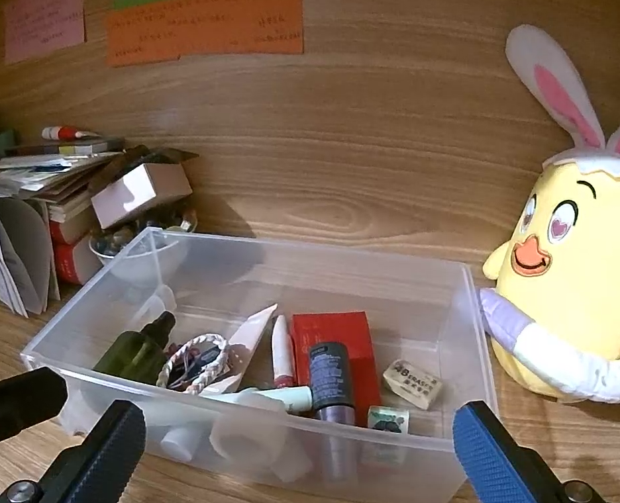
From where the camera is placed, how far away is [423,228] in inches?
14.53

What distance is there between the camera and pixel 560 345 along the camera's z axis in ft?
0.65

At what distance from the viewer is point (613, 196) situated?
0.650ft

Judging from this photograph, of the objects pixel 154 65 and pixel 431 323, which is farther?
pixel 154 65

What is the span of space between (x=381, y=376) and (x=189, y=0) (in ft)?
1.19

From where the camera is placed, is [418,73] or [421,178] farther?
[421,178]

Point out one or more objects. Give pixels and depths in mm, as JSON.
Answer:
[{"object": "bottle", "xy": [135, 351], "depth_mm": 256}]

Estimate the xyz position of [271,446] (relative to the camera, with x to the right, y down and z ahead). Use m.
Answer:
(-0.018, 0.093, 0.179)

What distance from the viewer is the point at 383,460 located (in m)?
0.17

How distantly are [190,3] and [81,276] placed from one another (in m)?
0.28

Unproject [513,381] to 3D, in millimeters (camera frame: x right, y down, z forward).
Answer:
(159, 97, 278)

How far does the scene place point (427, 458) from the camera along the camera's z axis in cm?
16.1

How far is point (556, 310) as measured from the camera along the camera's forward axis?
212 millimetres

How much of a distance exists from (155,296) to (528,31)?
14.76 inches

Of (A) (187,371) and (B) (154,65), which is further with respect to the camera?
(B) (154,65)

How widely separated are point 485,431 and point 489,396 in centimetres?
10.0

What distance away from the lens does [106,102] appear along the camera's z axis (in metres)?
0.38

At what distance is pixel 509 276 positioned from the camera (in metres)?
0.26
